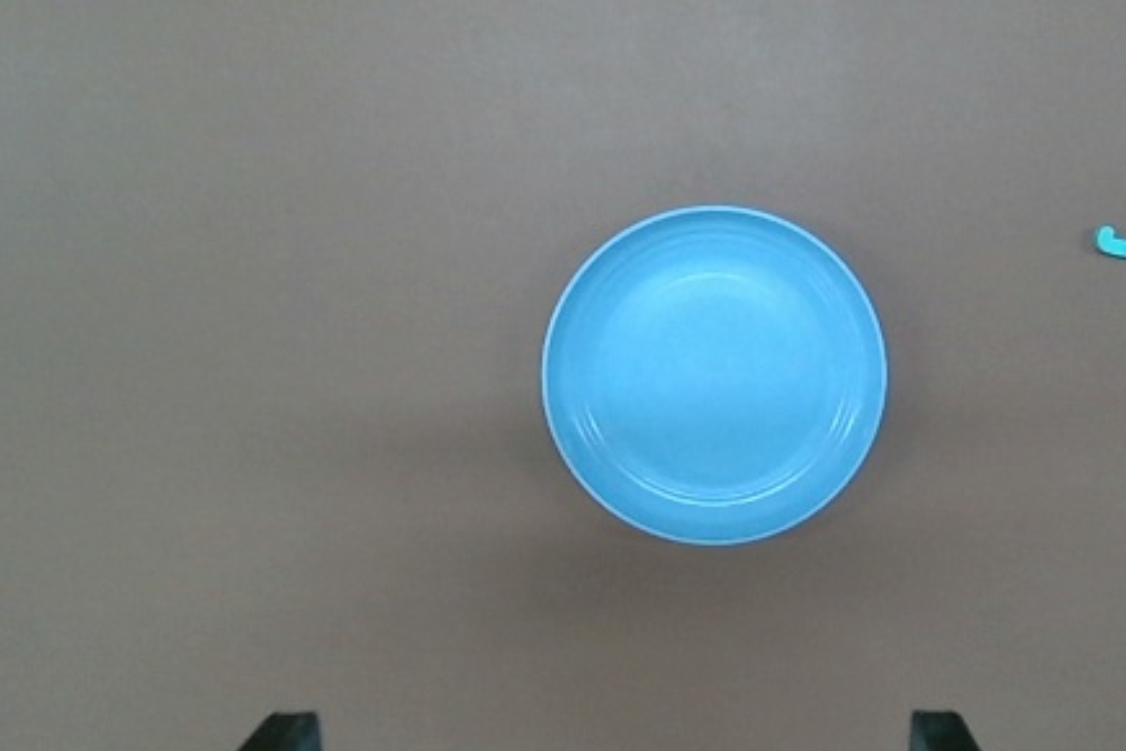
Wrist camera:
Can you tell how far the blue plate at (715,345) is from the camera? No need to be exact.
0.59 meters
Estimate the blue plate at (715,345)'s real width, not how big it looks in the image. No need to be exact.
0.20 meters
